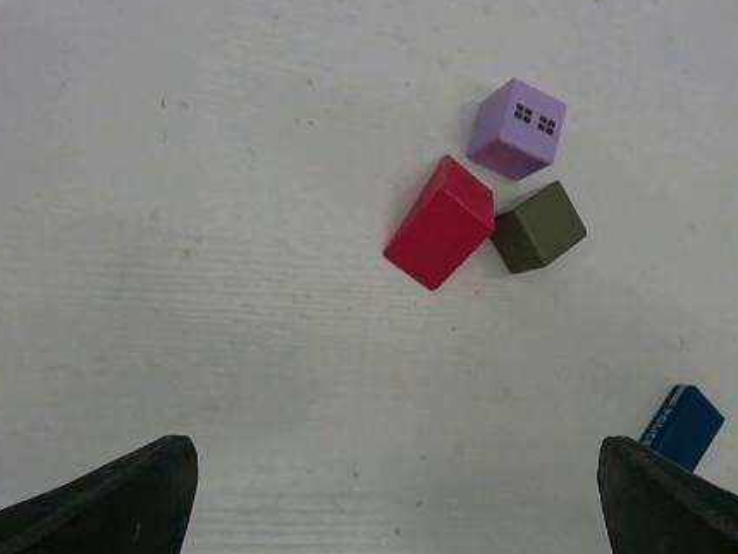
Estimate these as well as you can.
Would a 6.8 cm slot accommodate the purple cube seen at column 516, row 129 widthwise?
yep

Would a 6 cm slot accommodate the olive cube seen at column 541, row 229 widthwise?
yep

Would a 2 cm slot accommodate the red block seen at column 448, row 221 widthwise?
nope

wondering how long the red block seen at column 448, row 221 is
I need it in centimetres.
roughly 5.3 cm

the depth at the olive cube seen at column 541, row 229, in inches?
roughly 11.6 in

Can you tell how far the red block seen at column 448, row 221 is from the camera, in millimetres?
roughly 281 mm

